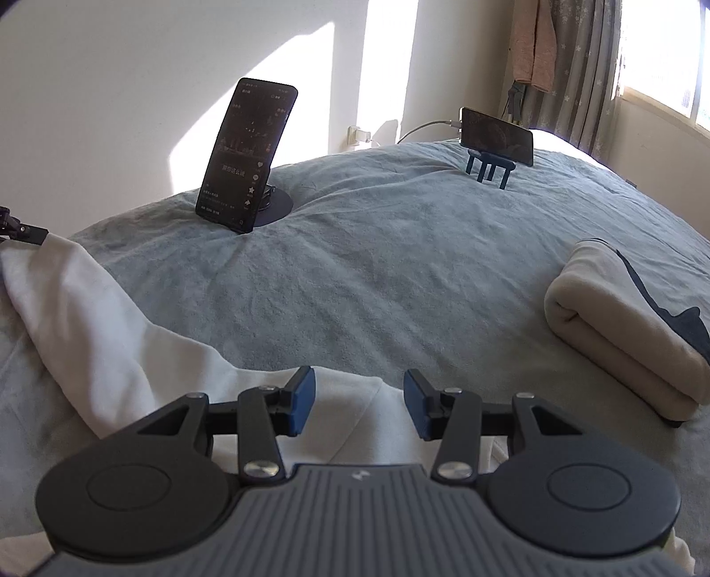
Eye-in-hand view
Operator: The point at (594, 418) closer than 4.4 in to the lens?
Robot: no
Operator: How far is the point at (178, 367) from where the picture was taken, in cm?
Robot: 15.8 cm
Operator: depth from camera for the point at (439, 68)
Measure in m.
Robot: 1.388 m
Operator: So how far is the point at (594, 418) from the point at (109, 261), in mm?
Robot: 424 mm
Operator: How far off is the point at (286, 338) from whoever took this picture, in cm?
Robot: 21.8 cm
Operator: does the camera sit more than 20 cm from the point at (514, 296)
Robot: yes
